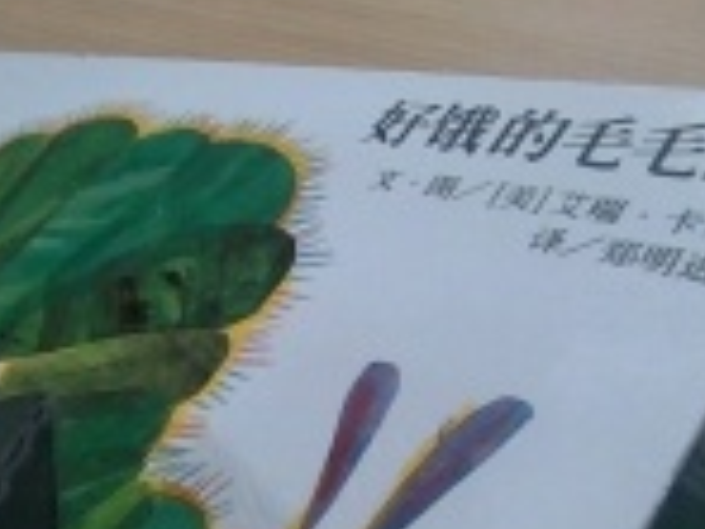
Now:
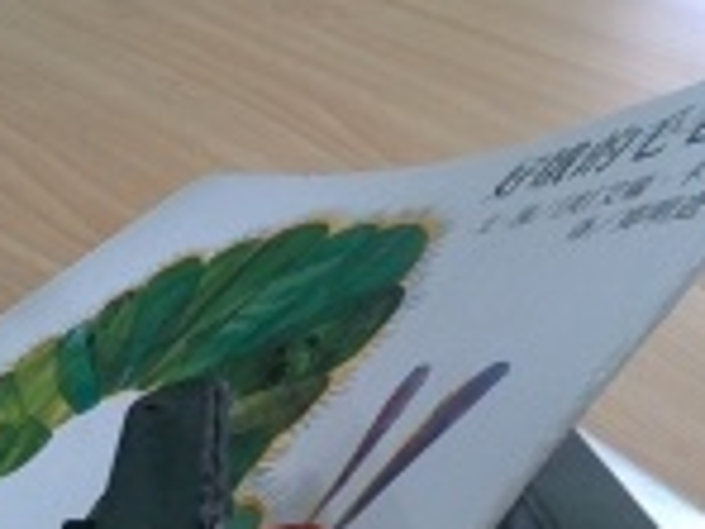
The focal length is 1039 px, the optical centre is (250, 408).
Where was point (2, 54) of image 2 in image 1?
out of view
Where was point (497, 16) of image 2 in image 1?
out of view
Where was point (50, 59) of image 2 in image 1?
out of view
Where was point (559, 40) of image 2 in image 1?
out of view
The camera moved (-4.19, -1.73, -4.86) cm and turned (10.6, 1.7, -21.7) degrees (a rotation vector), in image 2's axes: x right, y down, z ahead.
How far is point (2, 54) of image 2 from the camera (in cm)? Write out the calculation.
Same point in image 1: out of view, so can't triangulate
Depth ≈ 43.8 cm
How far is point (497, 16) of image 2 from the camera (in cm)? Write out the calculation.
Same point in image 1: out of view, so can't triangulate
Depth ≈ 45.3 cm
